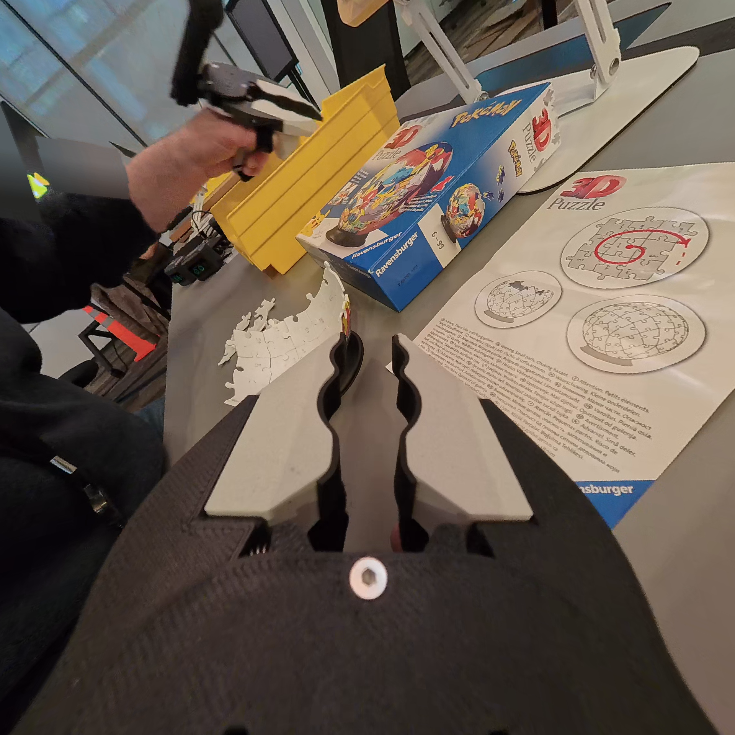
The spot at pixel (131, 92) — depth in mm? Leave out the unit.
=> 3446
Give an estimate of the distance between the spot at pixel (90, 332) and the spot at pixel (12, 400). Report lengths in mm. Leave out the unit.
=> 3867
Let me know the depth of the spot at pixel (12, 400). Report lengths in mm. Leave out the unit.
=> 252
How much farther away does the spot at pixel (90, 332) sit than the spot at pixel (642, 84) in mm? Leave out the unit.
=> 2899
